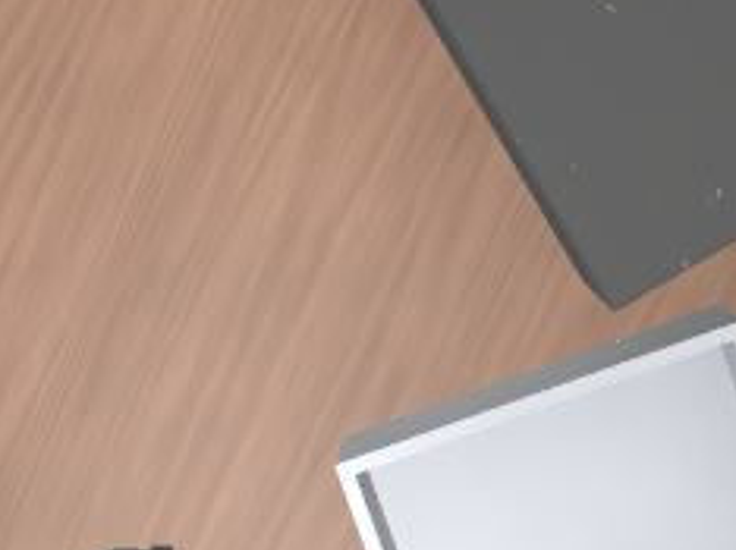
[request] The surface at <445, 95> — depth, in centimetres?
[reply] 21.7 cm
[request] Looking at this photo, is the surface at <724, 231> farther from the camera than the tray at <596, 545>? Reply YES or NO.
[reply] NO
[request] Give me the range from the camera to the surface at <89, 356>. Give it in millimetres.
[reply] 232 mm
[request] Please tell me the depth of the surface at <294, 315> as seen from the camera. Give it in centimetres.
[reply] 22.7 cm
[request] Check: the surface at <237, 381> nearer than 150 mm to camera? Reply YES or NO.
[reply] NO
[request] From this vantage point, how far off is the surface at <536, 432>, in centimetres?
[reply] 22.4 cm
